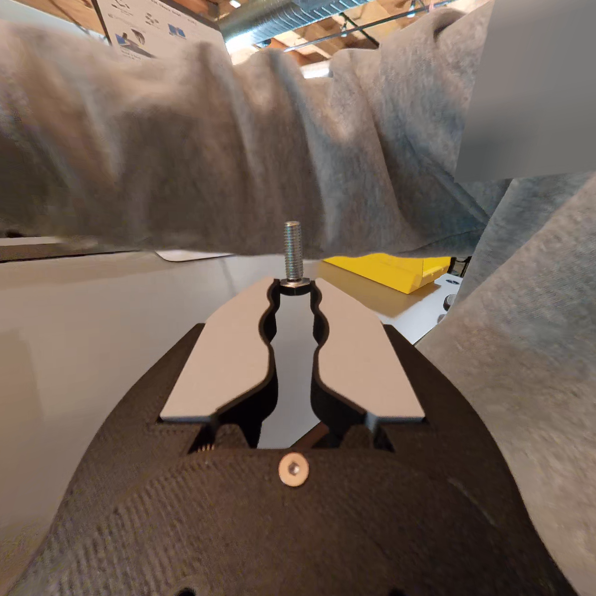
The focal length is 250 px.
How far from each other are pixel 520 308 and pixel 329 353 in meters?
0.13

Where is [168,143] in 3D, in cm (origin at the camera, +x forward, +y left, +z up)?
(12.7, 6.5, 7.7)

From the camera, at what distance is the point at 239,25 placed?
11.163 ft

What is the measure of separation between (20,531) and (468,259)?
1.10 metres

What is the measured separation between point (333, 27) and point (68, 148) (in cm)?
618.2

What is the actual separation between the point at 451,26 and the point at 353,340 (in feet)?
0.65

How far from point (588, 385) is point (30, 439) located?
35.7 cm

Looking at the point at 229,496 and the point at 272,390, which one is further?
the point at 272,390

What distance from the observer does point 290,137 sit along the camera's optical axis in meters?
0.16

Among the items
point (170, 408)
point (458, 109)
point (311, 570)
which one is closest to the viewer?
point (311, 570)

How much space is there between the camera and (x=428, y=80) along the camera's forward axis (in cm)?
14.8

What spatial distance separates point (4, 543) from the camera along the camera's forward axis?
143 millimetres

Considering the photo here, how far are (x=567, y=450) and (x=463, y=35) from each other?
22.3cm

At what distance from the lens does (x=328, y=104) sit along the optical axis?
163 millimetres

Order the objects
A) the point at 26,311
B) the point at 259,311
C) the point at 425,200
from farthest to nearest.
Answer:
1. the point at 26,311
2. the point at 425,200
3. the point at 259,311

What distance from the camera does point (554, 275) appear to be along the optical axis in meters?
0.13

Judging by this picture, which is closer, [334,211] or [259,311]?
[259,311]

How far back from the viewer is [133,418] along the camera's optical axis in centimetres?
6.3

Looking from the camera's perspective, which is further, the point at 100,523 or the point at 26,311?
the point at 26,311

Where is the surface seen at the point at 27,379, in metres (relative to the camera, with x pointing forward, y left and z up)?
(0.242, 0.260, -0.079)

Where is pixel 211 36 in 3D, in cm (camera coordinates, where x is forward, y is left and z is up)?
(62.0, 21.4, 64.3)

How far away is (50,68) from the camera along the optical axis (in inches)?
4.64

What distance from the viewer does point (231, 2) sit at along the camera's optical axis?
3708 mm
